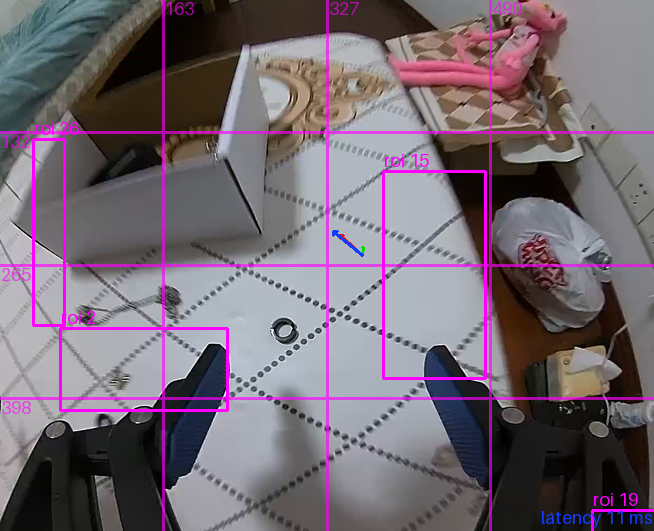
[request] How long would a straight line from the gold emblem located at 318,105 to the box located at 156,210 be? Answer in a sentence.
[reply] They're about 164 mm apart.
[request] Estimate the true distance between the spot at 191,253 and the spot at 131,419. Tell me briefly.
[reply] About 147 mm.
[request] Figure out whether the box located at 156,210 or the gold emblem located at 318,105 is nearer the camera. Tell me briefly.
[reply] The box.
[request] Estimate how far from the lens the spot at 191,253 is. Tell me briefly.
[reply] Depth: 200 mm.
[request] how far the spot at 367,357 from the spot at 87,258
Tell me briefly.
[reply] Straight line: 222 mm.
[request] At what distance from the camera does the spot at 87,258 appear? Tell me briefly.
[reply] Looks like 206 mm.
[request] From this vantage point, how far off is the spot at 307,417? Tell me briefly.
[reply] Around 150 mm.
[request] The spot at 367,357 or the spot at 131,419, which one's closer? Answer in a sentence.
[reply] Pretty sure it's the spot at 131,419.
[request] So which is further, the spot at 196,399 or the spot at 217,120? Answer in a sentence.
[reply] The spot at 217,120 lies farther out.
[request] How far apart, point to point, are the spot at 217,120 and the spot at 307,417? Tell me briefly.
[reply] ~232 mm
